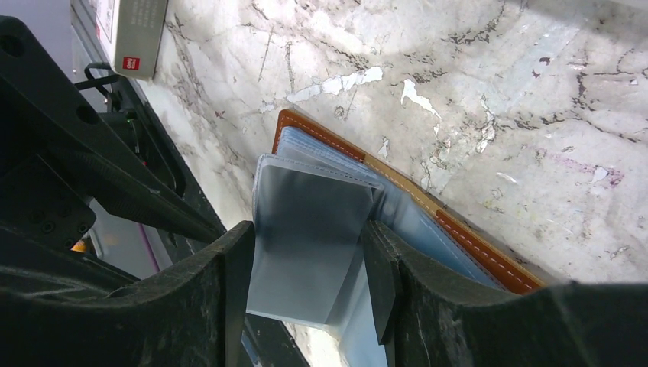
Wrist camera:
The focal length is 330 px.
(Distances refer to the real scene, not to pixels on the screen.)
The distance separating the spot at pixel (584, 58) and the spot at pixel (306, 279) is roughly thirteen centimetres.
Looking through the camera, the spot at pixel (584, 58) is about nine centimetres away.
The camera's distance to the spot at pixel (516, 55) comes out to ten centimetres.
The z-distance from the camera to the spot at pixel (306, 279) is sixteen centimetres.
